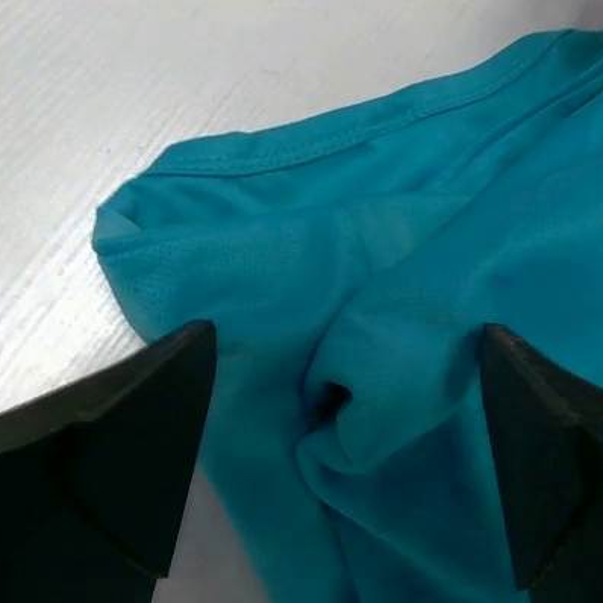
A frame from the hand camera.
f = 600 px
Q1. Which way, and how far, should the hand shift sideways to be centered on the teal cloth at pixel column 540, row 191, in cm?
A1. 5.5 cm to the right or so.

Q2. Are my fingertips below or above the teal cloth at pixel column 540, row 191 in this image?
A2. The fingertips appear below the teal cloth at pixel column 540, row 191 in the image.

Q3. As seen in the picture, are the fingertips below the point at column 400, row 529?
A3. No.

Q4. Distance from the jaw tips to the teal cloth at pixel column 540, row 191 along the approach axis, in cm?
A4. 4.4 cm in the pointing direction.

